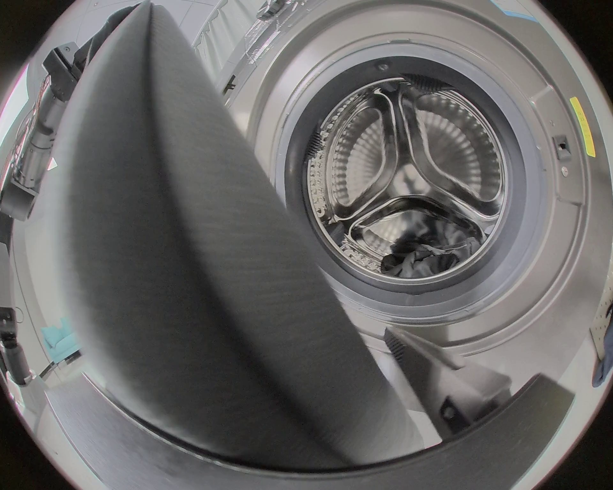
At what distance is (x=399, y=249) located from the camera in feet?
1.531

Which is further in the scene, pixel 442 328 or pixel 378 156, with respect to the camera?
pixel 378 156

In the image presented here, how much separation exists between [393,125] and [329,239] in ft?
1.104

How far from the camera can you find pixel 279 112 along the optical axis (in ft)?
0.645

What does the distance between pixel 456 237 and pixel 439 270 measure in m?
0.191

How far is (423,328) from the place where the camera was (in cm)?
17.9

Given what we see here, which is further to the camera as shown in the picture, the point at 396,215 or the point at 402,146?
the point at 396,215

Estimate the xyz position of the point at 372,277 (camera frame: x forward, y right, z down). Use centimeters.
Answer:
(27.2, 11.2, 5.5)

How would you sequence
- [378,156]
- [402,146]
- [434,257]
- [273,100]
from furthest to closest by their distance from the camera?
1. [378,156]
2. [402,146]
3. [434,257]
4. [273,100]

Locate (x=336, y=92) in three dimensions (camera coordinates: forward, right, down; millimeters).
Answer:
(163, 37, -194)

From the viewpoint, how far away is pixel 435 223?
40.5 cm

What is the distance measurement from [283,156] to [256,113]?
94 mm

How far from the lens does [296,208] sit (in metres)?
0.268

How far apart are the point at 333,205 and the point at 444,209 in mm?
327

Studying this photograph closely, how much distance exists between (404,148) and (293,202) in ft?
1.018

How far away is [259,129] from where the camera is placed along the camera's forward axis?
0.228 metres

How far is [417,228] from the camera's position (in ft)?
1.451

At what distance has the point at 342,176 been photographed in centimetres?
48.6

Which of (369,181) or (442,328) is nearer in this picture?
(442,328)

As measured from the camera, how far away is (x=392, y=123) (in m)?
0.327

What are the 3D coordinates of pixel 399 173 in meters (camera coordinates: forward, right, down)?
(0.360, 0.230, -0.178)

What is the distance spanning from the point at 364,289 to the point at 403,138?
364 millimetres

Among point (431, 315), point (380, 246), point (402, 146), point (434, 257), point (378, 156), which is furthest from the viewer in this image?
point (380, 246)
